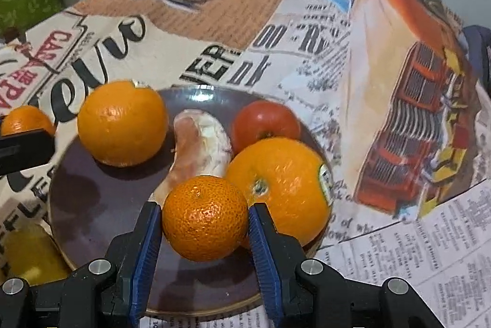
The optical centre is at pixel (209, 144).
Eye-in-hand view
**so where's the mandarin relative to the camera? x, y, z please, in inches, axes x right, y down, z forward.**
[0.0, 1.1, 4.2]

